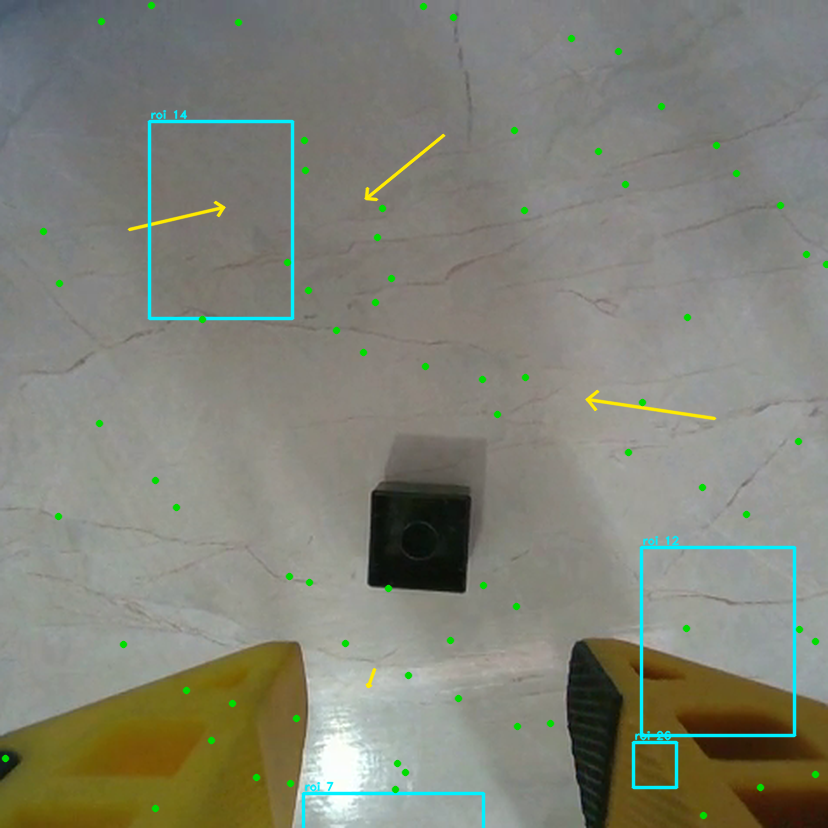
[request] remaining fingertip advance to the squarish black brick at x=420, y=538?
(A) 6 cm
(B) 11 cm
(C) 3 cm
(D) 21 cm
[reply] (B) 11 cm
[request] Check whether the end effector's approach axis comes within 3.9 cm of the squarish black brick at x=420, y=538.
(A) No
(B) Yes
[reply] (A) No
